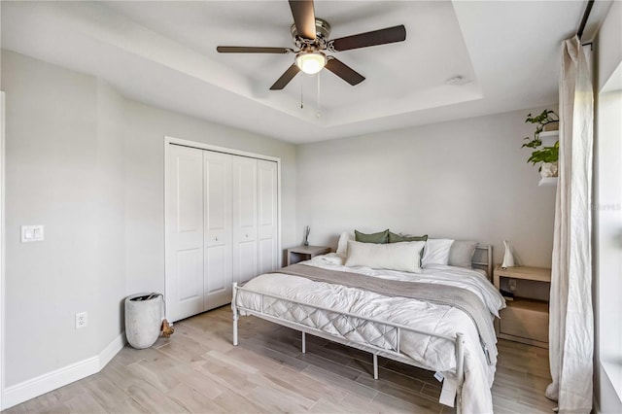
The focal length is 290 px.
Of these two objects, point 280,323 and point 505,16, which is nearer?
point 505,16

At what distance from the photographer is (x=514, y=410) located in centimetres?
191

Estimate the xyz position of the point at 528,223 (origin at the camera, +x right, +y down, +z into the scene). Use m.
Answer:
(2.39, 0.18, 3.18)

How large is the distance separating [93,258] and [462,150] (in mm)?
4026

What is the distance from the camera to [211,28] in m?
2.11

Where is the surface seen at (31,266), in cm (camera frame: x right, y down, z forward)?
(-202, 43, 209)

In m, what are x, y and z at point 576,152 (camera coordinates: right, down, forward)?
(1.65, -0.34, 1.79)

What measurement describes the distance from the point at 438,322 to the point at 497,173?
233 cm

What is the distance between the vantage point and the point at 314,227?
4.90m

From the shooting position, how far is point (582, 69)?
1778 millimetres

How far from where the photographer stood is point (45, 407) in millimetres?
1973

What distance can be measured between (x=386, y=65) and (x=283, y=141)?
245 cm

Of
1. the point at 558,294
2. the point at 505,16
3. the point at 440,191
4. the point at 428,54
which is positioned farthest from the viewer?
the point at 440,191

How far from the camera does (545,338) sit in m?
2.72

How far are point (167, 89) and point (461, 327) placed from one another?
304cm

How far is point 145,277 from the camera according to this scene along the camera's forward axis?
3070 millimetres

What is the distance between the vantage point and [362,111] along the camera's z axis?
3645 mm

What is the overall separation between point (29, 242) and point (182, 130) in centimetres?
182

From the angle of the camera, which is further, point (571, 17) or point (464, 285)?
point (464, 285)

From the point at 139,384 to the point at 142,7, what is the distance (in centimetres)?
269

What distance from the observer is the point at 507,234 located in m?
3.29

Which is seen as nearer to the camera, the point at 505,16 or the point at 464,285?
the point at 505,16

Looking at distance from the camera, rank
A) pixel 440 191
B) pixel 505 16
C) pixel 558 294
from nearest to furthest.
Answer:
pixel 505 16 < pixel 558 294 < pixel 440 191
